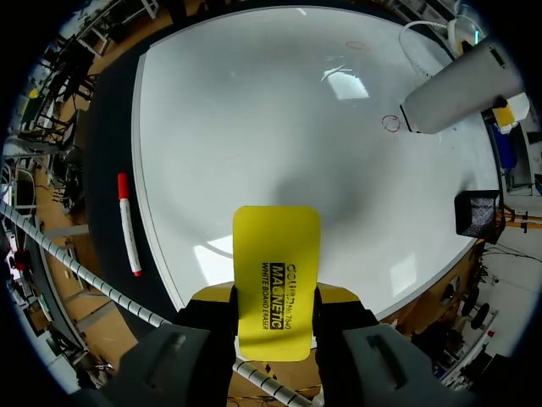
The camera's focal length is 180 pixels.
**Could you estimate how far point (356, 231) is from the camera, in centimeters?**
19 cm.

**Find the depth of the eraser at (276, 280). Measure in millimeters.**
88 mm.

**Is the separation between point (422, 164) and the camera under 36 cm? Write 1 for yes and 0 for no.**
1

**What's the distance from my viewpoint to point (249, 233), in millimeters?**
90 mm.

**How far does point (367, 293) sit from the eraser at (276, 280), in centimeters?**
18 cm.

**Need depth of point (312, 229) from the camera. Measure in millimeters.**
90 mm.

